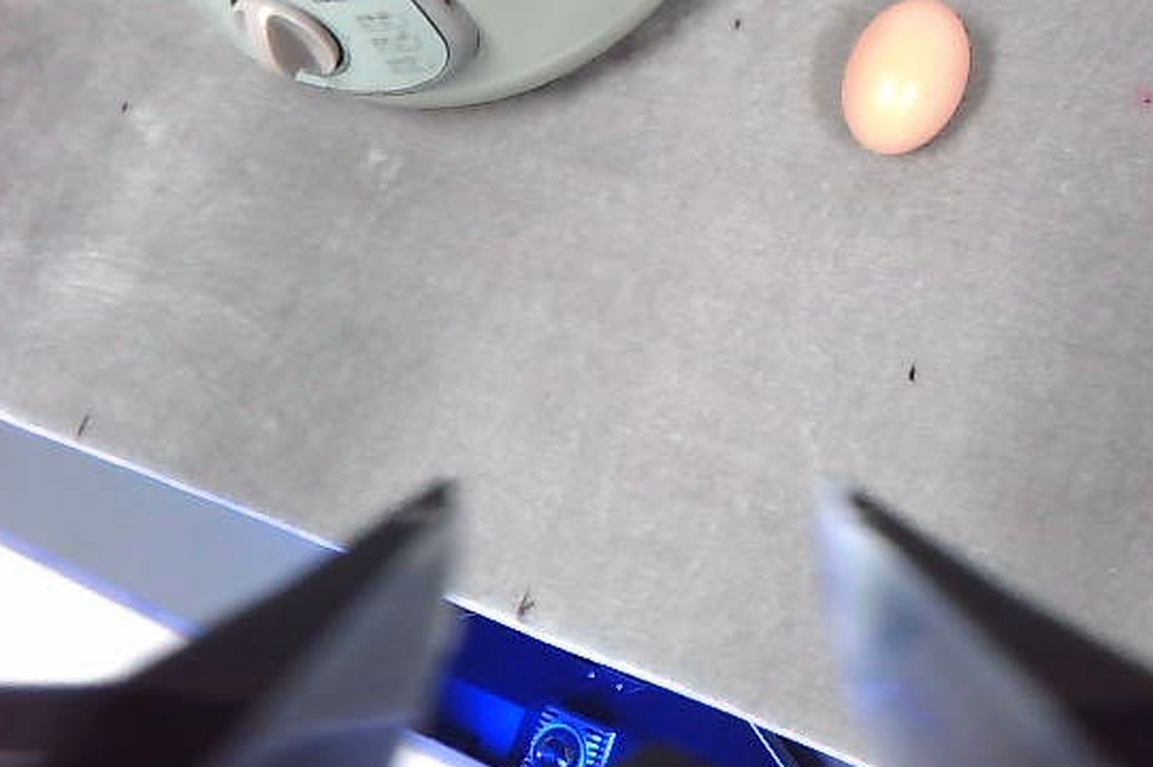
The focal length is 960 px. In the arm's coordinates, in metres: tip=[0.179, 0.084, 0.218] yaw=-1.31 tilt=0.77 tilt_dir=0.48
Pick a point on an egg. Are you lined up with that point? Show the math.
Egg: pixel (908, 64)
Going straight down, the gripper lands at: (769, 617)
Gap right in the picture ~ 0.060 m
Gap up in the picture ~ 0.184 m
Picture right, in the arm's axes = (cos(yaw), sin(yaw)) = (cos(-1.31), sin(-1.31)) = (0.258, -0.966)
Picture up, in the arm's axes = (-sin(yaw), cos(yaw)) = (0.966, 0.258)
Move = gap right * picture right + gap up * picture up = 0.060 * (0.258, -0.966) + 0.184 * (0.966, 0.258) = (0.193, -0.010) m
Target = tip + move = (0.179, 0.084) + (0.193, -0.010) = (0.372, 0.074) m
Length of the move = sqrt(0.193**2 + (-0.010)**2) = 0.193 m
Lined up (within 0.02 m)? 0.193 >= 0.02, so no
